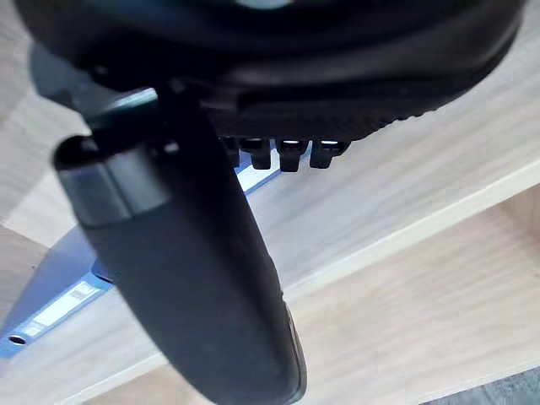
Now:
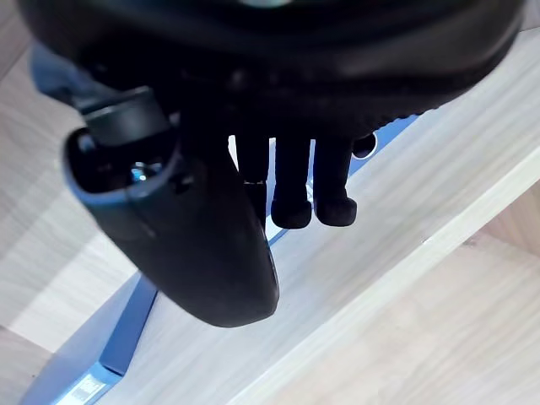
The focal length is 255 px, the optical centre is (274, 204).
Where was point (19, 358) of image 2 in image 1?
[17, 251]
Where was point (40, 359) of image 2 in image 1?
[38, 253]
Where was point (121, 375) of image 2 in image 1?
[113, 283]
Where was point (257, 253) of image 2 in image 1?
on the gripper
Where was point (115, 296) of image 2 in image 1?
hidden
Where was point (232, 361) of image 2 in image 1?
hidden
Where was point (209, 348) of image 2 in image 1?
hidden
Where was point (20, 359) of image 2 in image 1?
[18, 252]
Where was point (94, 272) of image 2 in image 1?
hidden
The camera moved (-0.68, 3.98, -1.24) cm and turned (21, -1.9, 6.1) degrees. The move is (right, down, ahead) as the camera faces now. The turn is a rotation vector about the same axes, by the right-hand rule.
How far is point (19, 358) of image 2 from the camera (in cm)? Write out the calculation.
In image 1: (17, 251)
Lens distortion: too large to triangulate
Estimated depth ≈ 46.7 cm
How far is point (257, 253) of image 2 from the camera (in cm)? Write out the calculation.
In image 1: it moves with the camera, so can't triangulate
Estimated depth ≈ 6.9 cm
